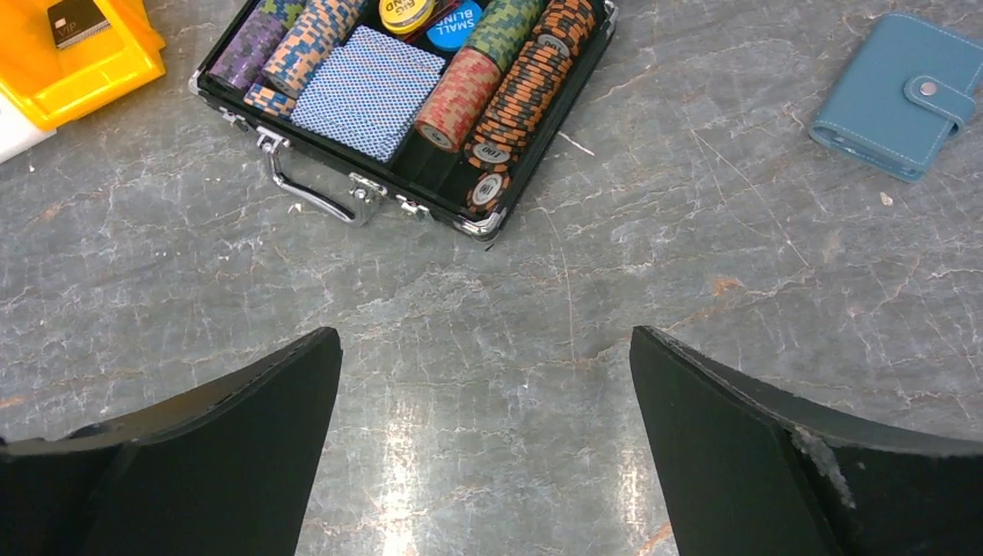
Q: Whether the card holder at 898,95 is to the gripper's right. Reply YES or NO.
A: YES
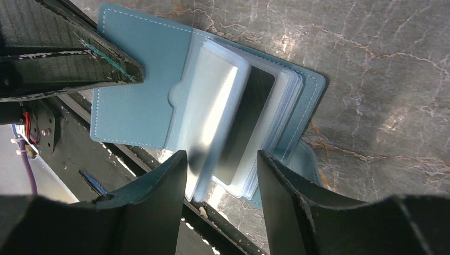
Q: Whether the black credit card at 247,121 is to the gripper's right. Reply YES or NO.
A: YES
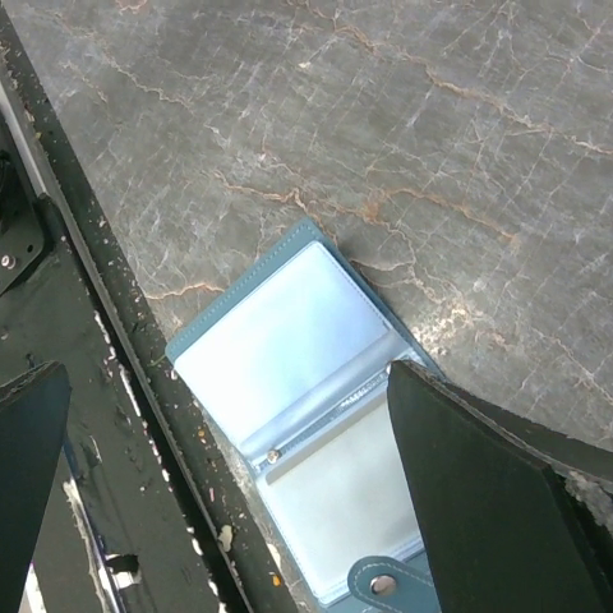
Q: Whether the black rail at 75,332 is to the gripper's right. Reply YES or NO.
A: NO
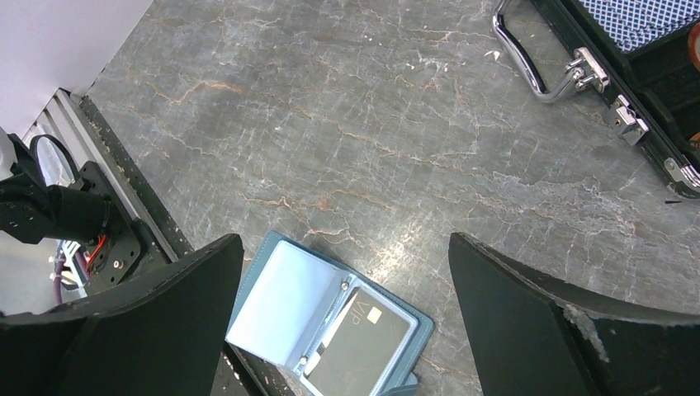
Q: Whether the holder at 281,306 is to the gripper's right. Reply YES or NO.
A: NO
